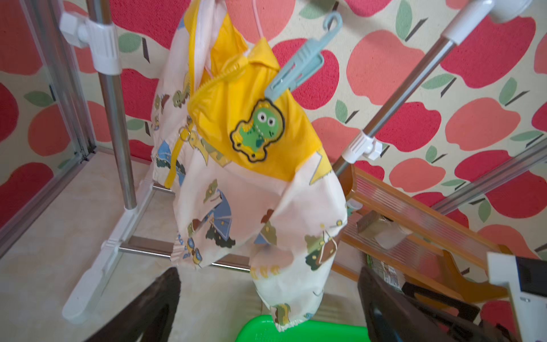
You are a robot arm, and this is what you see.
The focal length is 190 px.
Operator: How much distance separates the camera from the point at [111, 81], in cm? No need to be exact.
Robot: Around 24 cm.
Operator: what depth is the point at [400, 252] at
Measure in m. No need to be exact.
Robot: Maybe 0.55 m.
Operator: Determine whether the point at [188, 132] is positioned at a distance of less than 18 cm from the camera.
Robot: No.
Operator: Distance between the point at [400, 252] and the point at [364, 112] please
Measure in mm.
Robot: Just about 391 mm.
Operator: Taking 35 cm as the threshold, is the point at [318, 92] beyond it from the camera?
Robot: Yes.
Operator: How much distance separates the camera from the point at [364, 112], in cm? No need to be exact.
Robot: Approximately 50 cm.
